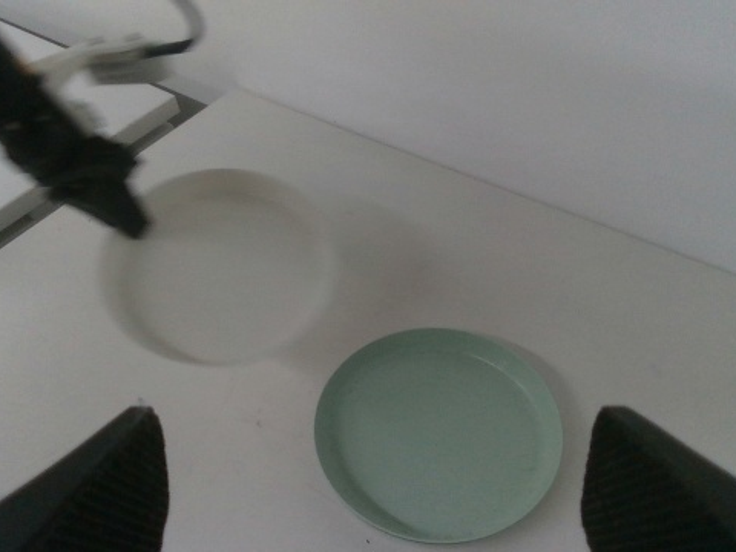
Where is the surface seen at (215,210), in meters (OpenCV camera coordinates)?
(-0.134, -0.057, 0.605)

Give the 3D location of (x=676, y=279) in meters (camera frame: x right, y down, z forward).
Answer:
(0.274, 0.003, 0.632)

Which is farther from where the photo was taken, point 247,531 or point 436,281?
point 436,281

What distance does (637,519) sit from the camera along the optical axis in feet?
0.334

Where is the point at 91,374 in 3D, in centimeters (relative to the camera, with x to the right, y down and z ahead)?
(-24.5, 8.8, 60.7)

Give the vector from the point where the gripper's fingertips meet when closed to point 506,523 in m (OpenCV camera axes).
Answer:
(0.094, 0.139, 0.365)

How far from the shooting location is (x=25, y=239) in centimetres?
73.6

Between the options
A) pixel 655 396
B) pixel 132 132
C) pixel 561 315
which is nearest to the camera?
pixel 655 396

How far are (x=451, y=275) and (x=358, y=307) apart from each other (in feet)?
0.311

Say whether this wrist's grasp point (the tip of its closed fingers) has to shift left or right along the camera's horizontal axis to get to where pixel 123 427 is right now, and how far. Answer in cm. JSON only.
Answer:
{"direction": "left", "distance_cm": 3.9}

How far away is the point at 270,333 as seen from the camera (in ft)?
1.886

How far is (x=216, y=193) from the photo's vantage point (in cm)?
60.6

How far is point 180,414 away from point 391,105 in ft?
1.316

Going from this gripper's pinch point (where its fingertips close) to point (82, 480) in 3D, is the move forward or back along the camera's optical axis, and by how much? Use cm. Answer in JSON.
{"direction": "back", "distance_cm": 3.1}

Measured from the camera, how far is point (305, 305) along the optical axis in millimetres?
598

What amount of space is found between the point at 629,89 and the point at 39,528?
1.915ft

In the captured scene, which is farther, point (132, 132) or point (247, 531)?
point (132, 132)

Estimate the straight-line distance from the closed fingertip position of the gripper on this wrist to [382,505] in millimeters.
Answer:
416

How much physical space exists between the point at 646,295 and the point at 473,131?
0.762 ft

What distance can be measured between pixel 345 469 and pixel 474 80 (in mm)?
383

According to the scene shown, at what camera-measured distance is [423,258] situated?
26.63 inches

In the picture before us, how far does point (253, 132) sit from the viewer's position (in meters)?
0.834

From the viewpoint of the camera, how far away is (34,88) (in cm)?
45.5

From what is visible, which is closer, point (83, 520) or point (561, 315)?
point (83, 520)

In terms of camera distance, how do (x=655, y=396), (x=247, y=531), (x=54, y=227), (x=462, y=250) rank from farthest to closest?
(x=54, y=227)
(x=462, y=250)
(x=655, y=396)
(x=247, y=531)

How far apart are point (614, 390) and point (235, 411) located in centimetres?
30.8

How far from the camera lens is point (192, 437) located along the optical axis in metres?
0.559
